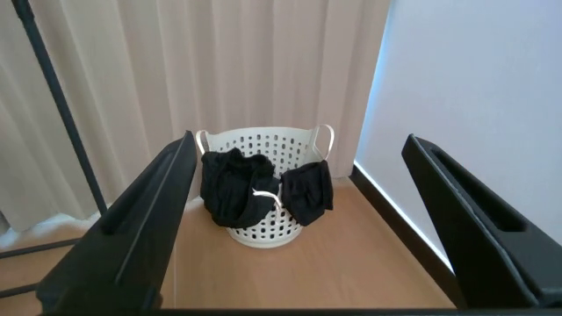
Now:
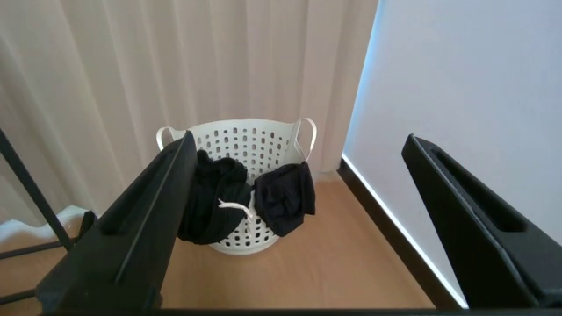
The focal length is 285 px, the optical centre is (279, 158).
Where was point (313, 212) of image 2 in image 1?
[331, 208]
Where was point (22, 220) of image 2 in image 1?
[69, 214]
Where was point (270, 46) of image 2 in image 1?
[292, 62]
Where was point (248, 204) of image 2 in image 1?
[276, 194]
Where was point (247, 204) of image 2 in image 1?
[276, 194]
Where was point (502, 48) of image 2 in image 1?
[493, 59]
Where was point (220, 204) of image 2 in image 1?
[254, 193]
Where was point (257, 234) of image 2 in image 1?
[281, 227]
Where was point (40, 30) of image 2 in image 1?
[105, 48]
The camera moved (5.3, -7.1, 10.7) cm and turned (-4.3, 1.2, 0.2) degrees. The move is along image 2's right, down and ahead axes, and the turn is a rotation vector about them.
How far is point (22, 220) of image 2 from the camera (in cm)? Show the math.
In image 1: (69, 214)
Lens distortion: small
Without the rotation = (69, 214) rotated by (4.3, -1.2, -0.2) degrees = (62, 194)
Shift in x = 62 - 22 = 40 px
Pixels from centre = 62 - 279 = -217 px
Depth = (focal length * move right - pixels from centre * move ahead) / shift = (285 * 5.3 - (-217) * 10.7) / 40 = (1510.5 - (-2321.9)) / 40 = 3832.4 / 40 = 95.8 cm
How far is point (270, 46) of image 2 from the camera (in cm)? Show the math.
In image 1: (292, 62)
Lens distortion: small
Without the rotation = (292, 62) rotated by (4.3, -1.2, -0.2) degrees = (286, 38)
Shift in x = 286 - 270 = 16 px
Pixels from centre = 286 - 279 = 7 px
Depth = (focal length * move right - pixels from centre * move ahead) / shift = (285 * 5.3 - 7 * 10.7) / 16 = (1510.5 - 74.9) / 16 = 1435.6 / 16 = 89.7 cm
